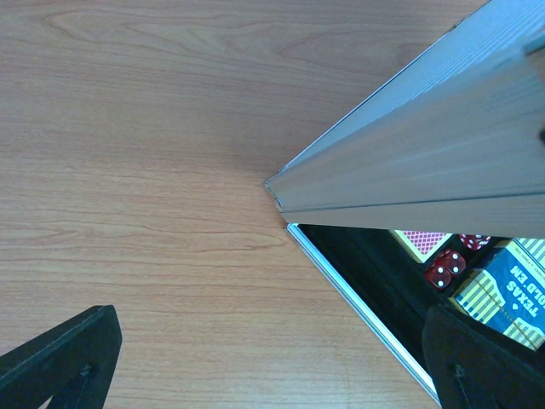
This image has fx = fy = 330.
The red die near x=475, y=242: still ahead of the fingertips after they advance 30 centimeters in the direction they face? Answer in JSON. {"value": false}
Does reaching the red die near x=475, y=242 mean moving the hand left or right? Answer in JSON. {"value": "right"}
